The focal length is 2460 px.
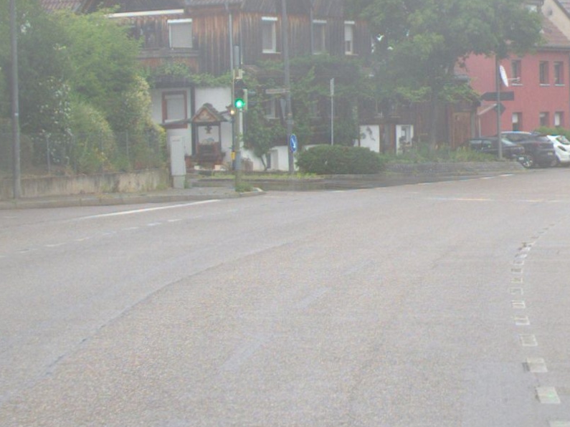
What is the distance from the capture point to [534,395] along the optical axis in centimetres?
1513

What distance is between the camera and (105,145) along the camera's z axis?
196ft

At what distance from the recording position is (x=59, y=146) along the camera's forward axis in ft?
192

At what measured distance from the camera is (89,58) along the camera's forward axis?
192 ft

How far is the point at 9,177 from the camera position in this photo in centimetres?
5336

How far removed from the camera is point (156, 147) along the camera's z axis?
65359 mm

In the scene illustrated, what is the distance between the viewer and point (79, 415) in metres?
14.0

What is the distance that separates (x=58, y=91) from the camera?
191ft
